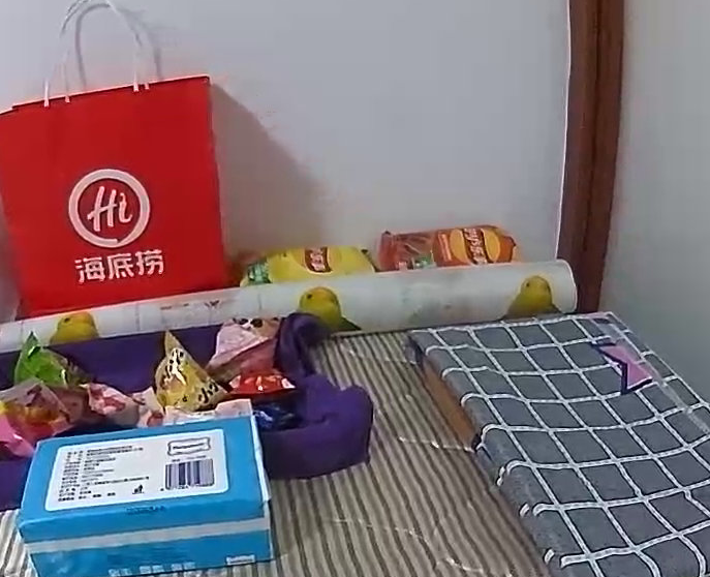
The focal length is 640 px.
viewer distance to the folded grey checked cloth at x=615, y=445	45.1 centimetres
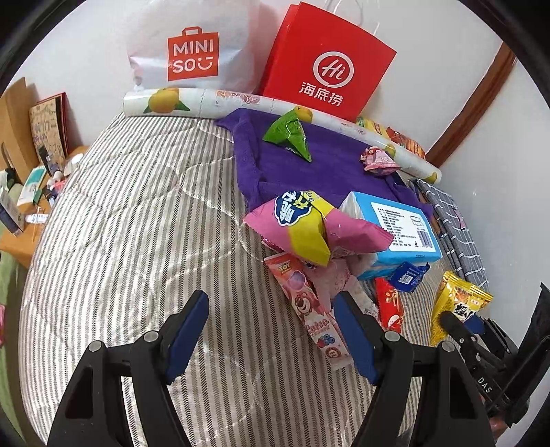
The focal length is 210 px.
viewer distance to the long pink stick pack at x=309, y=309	16.8 centimetres
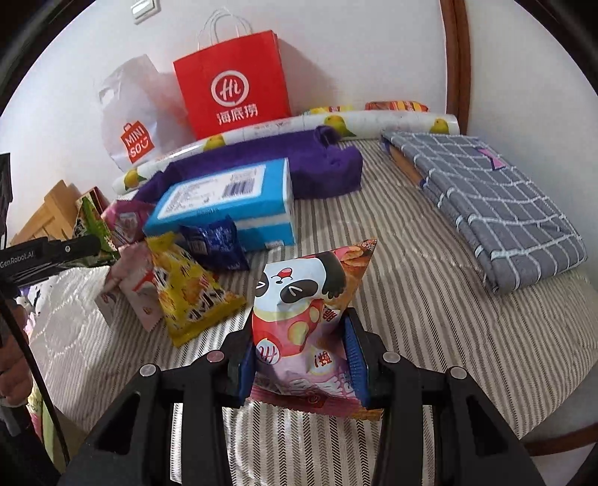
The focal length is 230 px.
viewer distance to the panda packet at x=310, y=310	9.1 centimetres
